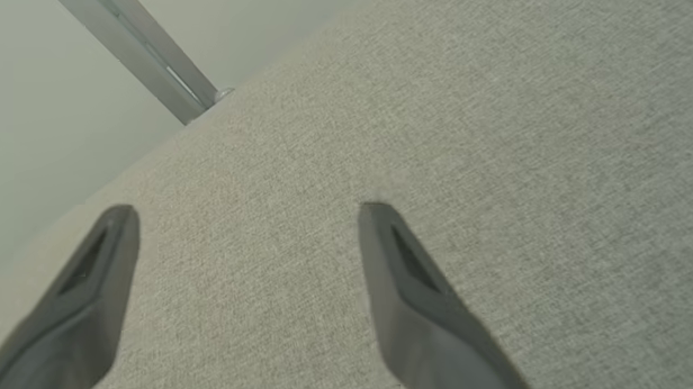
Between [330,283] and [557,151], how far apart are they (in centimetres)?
10.5

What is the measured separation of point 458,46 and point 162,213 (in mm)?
206

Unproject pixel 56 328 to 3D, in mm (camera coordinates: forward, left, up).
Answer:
(73, 41, -20)

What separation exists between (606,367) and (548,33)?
0.529ft

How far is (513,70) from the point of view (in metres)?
0.28

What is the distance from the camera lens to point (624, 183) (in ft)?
0.70

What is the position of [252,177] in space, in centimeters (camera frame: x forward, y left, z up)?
(32.5, 5.5, 1.0)

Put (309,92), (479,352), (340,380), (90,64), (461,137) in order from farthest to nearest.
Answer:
1. (90,64)
2. (309,92)
3. (461,137)
4. (340,380)
5. (479,352)

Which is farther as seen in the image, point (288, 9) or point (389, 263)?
point (288, 9)

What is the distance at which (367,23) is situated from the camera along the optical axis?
37.9 centimetres

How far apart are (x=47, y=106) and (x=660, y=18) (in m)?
0.67

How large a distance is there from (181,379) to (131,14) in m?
0.53

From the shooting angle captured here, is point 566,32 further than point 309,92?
No

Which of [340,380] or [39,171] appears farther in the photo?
[39,171]

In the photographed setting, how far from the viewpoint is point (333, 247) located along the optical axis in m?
0.26

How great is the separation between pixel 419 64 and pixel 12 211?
689 mm

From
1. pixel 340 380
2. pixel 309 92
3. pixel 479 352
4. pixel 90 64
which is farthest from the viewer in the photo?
pixel 90 64

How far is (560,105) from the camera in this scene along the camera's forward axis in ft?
0.82

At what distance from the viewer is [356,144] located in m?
0.30

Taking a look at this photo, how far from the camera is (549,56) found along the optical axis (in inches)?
10.65

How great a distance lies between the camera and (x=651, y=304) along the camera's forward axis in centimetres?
18.7

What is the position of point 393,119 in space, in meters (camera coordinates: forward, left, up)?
(0.294, -0.023, 0.038)

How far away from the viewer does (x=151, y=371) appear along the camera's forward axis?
0.26m
